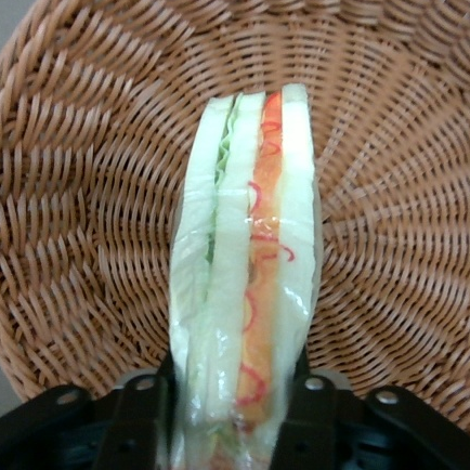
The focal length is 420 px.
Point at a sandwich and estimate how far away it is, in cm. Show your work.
Position in the image: (249, 243)
Edge pixels: (170, 277), (318, 277)
Span in pixels = 318 − 170 = 148 px
True span ≈ 5.0 cm
Depth = focal length × true span / span in pixels = 420 × 5.0 / 148 = 14.2 cm
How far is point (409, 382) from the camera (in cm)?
23.5
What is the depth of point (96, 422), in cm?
10.8
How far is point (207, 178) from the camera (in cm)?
15.6
